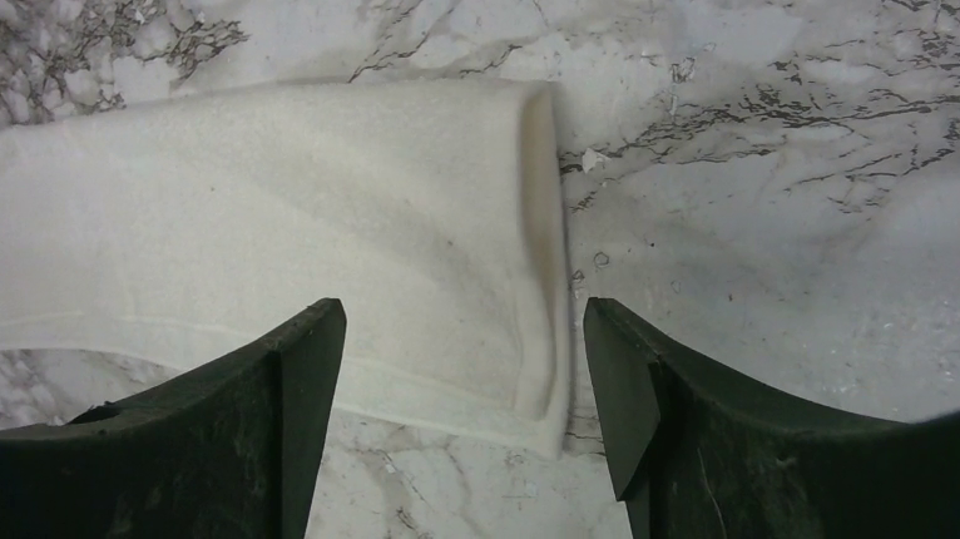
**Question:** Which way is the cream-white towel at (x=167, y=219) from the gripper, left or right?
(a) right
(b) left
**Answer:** (b) left

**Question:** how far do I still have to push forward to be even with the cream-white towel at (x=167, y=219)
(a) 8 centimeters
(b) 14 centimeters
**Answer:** (b) 14 centimeters

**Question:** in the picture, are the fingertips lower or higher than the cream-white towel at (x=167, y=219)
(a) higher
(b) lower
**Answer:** (b) lower

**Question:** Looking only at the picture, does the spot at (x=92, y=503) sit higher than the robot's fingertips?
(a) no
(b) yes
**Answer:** (a) no

